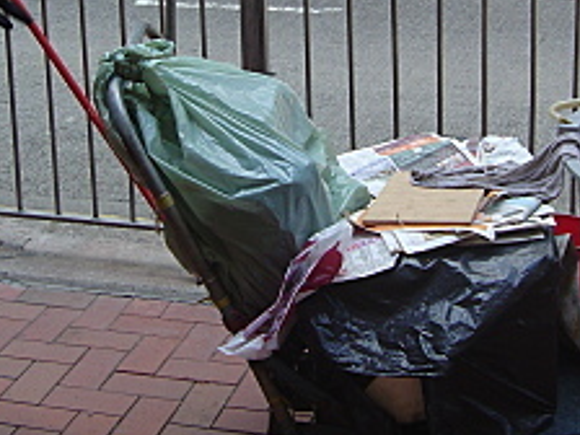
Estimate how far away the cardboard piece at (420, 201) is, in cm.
354.9
